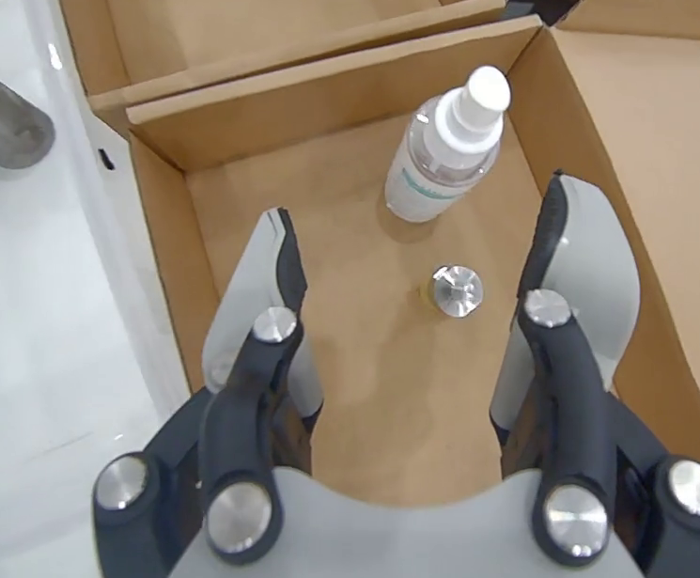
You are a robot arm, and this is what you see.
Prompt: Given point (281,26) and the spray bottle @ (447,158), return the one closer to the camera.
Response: The spray bottle @ (447,158).

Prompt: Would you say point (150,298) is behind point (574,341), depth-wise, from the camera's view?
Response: Yes.

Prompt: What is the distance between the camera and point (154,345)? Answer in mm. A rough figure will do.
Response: Around 176 mm.

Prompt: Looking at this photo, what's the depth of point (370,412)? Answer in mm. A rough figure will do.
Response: Around 267 mm.

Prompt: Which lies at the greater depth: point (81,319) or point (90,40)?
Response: Point (81,319).

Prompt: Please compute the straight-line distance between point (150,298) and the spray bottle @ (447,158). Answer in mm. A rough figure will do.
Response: Around 121 mm.

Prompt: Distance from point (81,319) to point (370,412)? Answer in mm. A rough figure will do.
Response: Around 163 mm.

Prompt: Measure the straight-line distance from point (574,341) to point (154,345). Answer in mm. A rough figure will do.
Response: Around 146 mm.

